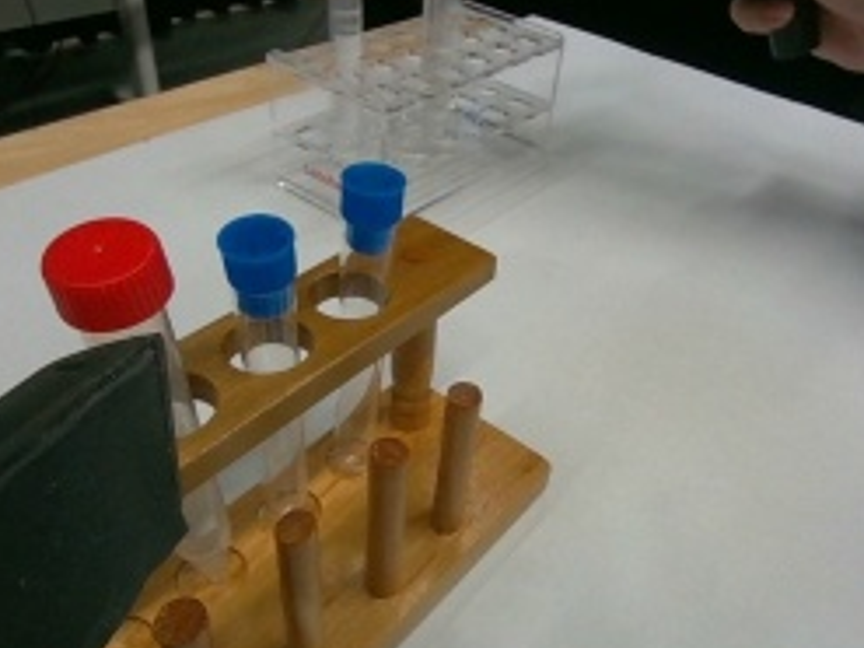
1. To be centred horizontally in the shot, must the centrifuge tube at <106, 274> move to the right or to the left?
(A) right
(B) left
A
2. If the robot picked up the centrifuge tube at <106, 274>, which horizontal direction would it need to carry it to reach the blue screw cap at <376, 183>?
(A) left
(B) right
B
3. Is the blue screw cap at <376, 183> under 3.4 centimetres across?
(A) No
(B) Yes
B
